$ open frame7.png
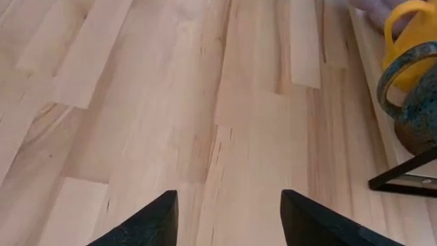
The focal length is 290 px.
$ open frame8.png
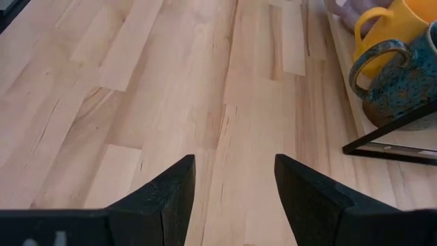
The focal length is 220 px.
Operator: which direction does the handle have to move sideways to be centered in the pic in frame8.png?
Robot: Left.
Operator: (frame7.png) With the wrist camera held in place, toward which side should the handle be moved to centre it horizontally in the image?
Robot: Left.
